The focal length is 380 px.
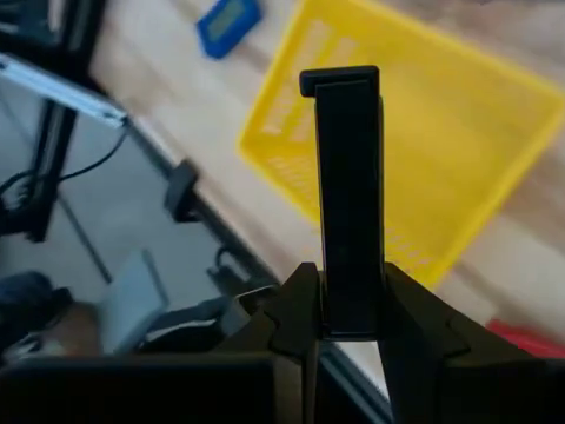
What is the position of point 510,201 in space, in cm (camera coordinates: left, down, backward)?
(-12.5, -0.5, -20.0)

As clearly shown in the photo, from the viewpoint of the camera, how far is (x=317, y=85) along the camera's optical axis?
0.247 feet

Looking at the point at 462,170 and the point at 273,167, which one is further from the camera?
the point at 273,167

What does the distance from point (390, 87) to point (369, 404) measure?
0.706ft

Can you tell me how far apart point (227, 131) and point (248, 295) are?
14.8cm

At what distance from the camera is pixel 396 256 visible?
9.03 inches

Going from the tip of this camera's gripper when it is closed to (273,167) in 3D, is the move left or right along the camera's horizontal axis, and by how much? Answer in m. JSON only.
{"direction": "left", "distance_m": 0.024}

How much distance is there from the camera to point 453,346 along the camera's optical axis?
0.059 meters

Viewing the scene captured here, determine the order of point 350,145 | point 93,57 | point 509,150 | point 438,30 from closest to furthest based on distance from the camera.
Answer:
point 350,145 < point 509,150 < point 438,30 < point 93,57

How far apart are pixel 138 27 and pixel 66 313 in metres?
0.457

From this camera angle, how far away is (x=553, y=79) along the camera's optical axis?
184mm

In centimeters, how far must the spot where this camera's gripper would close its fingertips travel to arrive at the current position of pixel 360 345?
17.6

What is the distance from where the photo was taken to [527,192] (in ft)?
0.636

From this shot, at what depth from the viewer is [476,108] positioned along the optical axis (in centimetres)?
20.7

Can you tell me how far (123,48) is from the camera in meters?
0.460

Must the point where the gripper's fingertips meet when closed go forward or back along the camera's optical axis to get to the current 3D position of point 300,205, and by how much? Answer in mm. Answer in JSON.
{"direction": "forward", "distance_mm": 122}

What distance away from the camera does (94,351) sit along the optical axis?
25.31 inches

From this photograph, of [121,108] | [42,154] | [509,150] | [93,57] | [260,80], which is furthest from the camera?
[42,154]

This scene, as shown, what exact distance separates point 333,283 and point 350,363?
8.20 inches

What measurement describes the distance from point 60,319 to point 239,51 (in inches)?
20.83

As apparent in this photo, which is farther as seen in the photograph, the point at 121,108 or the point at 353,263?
the point at 121,108

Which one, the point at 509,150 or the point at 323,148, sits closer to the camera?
the point at 323,148

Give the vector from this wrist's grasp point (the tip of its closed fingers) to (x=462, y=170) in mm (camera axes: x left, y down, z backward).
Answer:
(-85, -43, -106)

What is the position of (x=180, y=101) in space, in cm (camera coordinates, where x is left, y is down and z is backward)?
(10.0, -10.9, -38.8)

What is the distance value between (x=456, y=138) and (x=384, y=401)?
0.179m

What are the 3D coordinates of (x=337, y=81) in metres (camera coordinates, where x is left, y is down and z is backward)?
(-0.011, -0.026, -0.075)

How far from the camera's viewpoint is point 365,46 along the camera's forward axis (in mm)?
243
